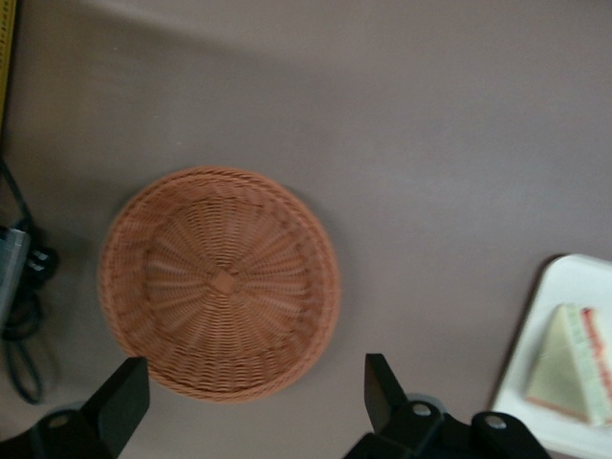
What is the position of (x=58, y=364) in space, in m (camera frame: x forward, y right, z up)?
(0.529, -0.358, -0.187)

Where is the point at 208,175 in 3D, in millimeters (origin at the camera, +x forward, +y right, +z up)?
(424, -114, 67)

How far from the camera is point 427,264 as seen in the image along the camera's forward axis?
1.599 feet

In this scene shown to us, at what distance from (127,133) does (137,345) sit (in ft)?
0.90

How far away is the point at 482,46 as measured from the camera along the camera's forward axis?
44.8cm

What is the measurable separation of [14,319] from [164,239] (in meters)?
0.24

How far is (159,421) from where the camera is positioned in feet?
1.76

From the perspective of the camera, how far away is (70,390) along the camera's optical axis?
53.4 cm

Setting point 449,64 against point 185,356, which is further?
point 185,356

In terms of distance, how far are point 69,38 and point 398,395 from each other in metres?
0.56

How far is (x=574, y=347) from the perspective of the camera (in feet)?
1.60

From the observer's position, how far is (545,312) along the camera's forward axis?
48.7 cm

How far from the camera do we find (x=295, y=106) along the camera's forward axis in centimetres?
46.6

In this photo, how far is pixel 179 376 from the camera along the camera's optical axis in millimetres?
477

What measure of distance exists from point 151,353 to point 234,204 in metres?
0.22

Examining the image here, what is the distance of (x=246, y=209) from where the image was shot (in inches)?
18.49

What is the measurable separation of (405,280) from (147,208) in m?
0.34

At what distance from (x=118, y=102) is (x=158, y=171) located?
10.0cm

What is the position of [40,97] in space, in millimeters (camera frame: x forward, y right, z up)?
(476, -346, 177)
